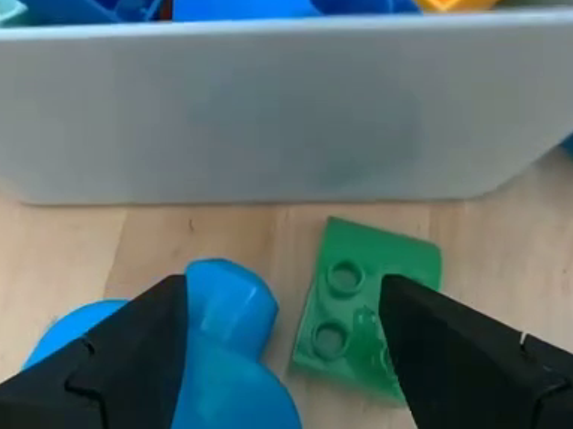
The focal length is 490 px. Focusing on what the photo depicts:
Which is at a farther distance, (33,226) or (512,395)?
(33,226)

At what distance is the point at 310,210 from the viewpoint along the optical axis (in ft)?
0.439

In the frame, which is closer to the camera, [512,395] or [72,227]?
[512,395]

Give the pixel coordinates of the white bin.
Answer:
(247, 97)

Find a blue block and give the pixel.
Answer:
(225,305)

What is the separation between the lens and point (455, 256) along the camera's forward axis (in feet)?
0.439

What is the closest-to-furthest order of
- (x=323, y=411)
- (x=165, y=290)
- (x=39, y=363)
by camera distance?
(x=39, y=363) → (x=165, y=290) → (x=323, y=411)

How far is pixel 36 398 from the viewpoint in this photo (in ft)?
0.178

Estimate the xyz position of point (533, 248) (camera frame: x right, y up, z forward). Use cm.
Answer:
(6.5, -0.9, 13.6)

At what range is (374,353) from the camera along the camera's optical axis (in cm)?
11.7

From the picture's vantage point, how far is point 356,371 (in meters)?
0.117

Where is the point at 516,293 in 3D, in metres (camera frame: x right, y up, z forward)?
(0.059, -0.020, 0.132)

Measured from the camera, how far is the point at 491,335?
7.8 centimetres

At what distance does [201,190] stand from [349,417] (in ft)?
0.218

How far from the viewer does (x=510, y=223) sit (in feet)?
0.452

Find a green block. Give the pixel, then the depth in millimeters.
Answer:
(361, 313), 121 millimeters

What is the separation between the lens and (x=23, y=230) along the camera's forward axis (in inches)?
5.05

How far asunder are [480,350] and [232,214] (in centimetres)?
7.5

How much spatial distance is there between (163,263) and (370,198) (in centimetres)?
5.9

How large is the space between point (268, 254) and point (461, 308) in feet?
0.177
